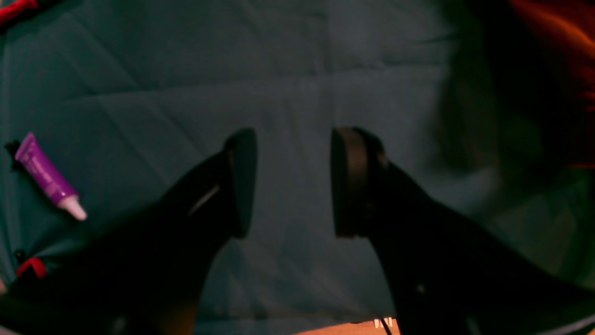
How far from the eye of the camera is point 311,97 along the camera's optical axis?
0.580ft

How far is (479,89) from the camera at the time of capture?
0.165 meters

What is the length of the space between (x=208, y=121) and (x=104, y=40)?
0.349 ft

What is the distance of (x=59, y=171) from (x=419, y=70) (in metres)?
0.281

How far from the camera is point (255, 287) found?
184mm

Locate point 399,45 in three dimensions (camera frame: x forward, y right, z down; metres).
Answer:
(0.170, 0.065, -0.084)

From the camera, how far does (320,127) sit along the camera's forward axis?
177 millimetres

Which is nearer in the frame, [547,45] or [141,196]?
[547,45]

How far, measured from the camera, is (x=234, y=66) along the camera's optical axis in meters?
0.183

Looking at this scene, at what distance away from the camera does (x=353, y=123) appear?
0.571 feet

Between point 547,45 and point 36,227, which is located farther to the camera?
point 36,227

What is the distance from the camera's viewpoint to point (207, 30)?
18.4 cm

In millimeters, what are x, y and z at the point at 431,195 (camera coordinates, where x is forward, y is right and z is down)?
(170, 87, 17)

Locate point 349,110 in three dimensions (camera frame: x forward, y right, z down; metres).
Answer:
(0.174, 0.032, -0.041)

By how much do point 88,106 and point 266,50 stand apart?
14.7 cm

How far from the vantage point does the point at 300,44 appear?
17.7 cm

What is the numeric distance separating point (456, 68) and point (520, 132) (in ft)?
0.192

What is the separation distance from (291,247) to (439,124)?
0.432ft

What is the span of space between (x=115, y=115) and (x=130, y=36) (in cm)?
6.1

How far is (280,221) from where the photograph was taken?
181 millimetres
